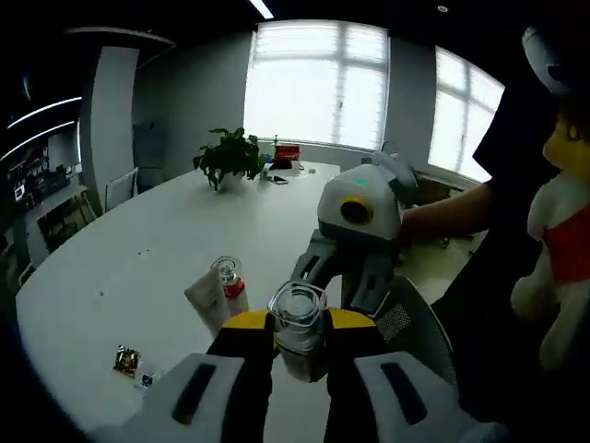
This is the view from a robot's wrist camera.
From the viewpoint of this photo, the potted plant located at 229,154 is three feet away.
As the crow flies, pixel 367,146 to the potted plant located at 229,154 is six feet.
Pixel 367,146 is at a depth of seven feet.
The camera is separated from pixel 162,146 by eight feet.
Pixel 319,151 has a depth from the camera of eight feet.
